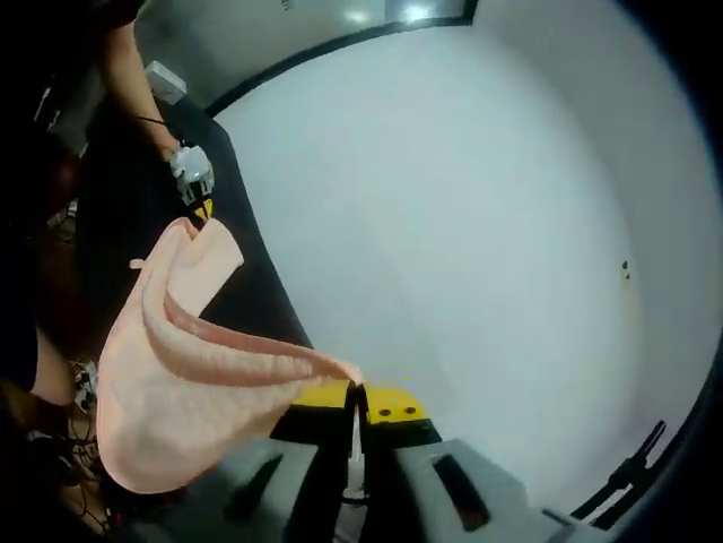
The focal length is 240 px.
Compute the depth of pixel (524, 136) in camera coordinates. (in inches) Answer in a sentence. The estimated depth of pixel (524, 136) from the camera is 29.0 inches.
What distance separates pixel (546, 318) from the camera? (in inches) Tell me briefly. The range from the camera to pixel (546, 318) is 28.9 inches.
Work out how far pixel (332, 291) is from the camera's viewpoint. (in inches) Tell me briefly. The photo places pixel (332, 291) at a depth of 32.4 inches.
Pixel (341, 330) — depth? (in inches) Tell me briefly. From the lens, pixel (341, 330) is about 32.3 inches away.
